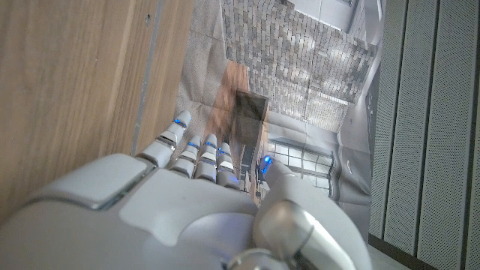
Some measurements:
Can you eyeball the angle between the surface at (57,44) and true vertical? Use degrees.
90°
